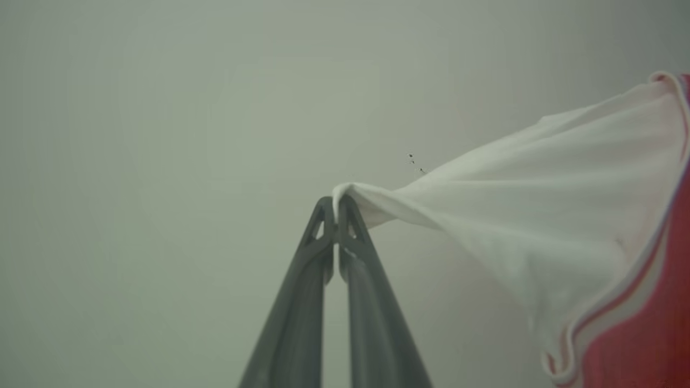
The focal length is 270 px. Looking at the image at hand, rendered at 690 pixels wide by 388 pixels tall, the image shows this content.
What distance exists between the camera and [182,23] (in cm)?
38.8

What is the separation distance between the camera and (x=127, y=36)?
0.39 meters

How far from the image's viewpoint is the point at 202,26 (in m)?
0.39

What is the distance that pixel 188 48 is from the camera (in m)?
0.39

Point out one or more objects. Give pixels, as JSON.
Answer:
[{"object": "white sleeve", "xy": [539, 226]}]
